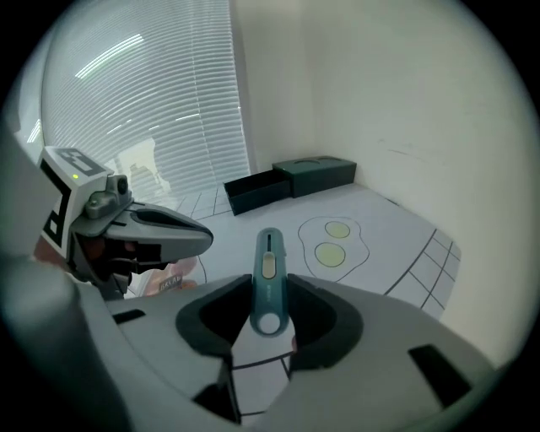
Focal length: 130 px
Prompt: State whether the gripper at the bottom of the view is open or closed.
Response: It is closed around an object.

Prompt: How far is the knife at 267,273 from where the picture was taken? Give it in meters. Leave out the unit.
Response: 0.11

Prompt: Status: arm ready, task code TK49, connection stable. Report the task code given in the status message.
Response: The task code is TK49.

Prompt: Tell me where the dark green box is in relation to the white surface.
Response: The dark green box is on the white surface.

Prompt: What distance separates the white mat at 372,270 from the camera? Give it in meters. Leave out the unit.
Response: 0.14

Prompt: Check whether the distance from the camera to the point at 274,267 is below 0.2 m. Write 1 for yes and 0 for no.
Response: 1

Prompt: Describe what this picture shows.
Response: A wrist or hand-held camera looks past gripper jaws at a white surface printed with egg and grid drawings, with a dark green box near the wall, window blinds behind and another gripper on the left.

